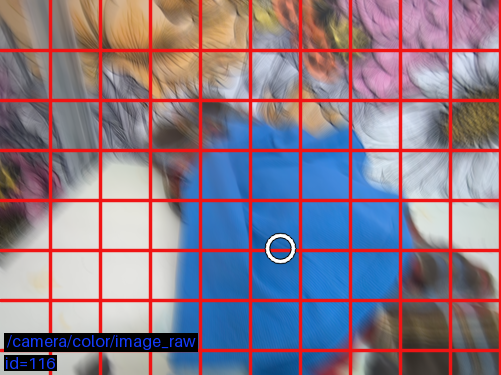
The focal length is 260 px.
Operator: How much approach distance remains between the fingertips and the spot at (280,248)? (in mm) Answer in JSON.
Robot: {"estimate_mm": 112}
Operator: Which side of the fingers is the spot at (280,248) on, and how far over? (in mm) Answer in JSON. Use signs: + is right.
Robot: {"right_mm": 33}
